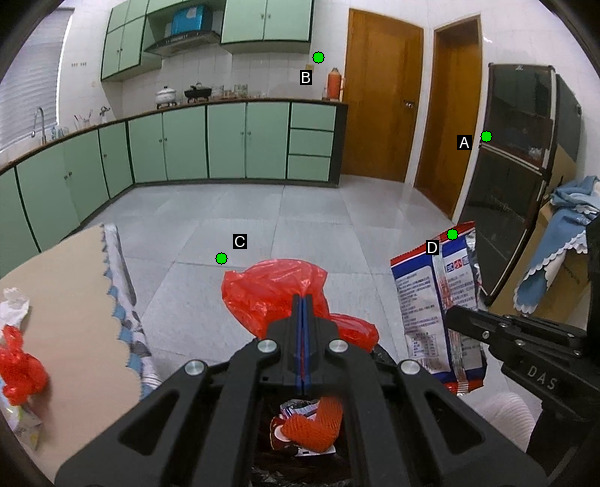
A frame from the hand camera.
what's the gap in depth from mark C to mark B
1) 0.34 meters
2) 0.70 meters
2
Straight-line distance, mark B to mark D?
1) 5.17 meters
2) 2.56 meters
2
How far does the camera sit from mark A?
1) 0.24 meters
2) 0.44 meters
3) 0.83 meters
3
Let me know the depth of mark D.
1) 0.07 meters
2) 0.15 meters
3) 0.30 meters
2
